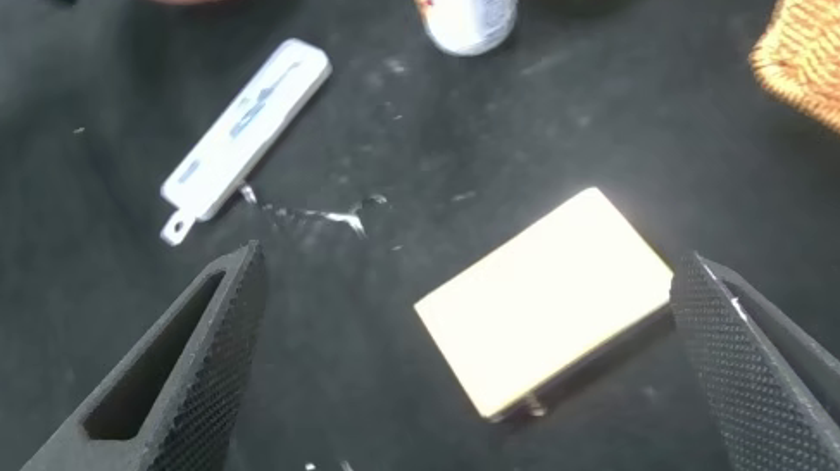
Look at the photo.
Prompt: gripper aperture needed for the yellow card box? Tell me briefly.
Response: It's about 0.061 metres across.

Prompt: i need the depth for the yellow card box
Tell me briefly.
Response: It's about 0.241 metres away.

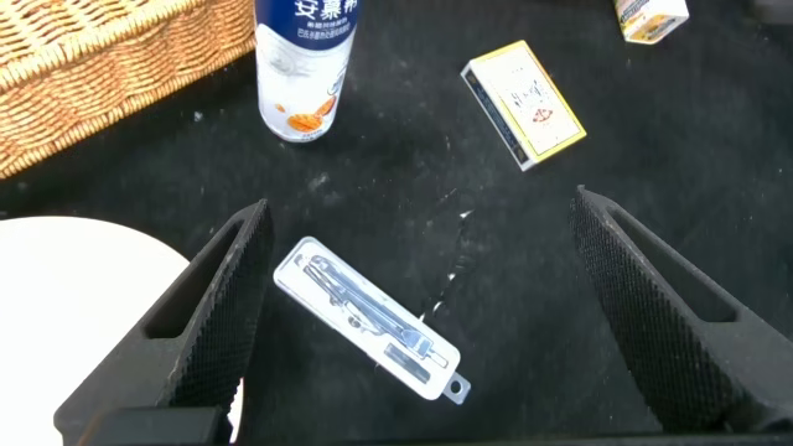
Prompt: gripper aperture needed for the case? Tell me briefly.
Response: It's about 0.036 metres across.

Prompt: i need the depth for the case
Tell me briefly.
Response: It's about 0.245 metres away.

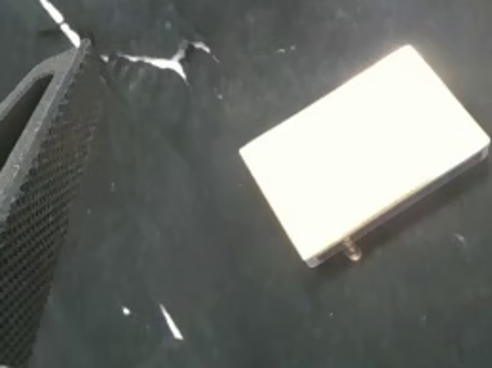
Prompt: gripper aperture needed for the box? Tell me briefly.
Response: It's about 0.064 metres across.

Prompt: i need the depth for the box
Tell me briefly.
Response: It's about 0.277 metres away.

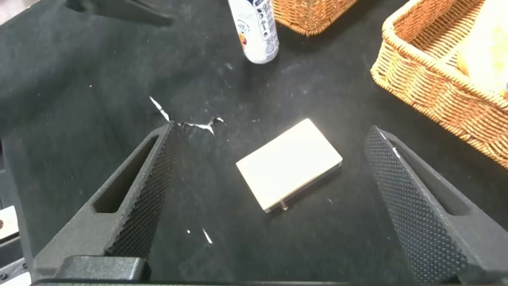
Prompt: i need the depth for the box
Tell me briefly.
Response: It's about 0.273 metres away.

